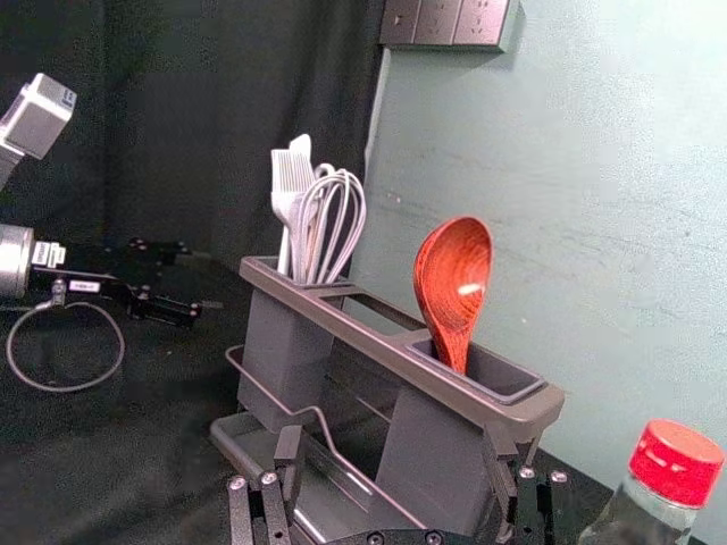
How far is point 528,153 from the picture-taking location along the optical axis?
30.03 inches

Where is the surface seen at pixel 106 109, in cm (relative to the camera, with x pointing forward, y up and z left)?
(70.8, 26.3, 41.0)

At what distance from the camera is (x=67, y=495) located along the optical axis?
29.0 centimetres

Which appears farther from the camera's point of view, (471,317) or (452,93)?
(452,93)

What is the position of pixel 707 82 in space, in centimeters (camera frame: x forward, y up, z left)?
(60.2, 26.0, -46.7)

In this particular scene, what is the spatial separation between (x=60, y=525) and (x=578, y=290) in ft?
2.352

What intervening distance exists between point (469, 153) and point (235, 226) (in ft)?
1.584

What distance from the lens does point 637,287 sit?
673 millimetres

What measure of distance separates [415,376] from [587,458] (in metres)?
0.665

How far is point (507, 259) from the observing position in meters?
0.802

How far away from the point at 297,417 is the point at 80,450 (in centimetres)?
16.1

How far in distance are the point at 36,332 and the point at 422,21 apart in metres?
0.787

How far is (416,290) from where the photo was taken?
0.807ft

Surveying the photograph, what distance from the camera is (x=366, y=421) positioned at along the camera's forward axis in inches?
17.82

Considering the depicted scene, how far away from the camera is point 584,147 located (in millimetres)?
705

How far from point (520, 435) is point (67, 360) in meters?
0.426

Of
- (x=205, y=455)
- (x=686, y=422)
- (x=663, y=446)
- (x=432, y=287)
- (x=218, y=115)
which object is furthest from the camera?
(x=218, y=115)

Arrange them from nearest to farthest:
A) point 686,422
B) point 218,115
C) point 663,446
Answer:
point 663,446, point 686,422, point 218,115

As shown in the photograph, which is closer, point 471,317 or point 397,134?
point 471,317

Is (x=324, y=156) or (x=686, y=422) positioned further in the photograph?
(x=324, y=156)

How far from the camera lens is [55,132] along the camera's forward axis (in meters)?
0.286

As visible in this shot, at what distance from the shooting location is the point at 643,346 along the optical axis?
674 millimetres

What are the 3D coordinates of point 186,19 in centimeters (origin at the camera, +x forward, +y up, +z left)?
(72.4, 41.5, 28.7)
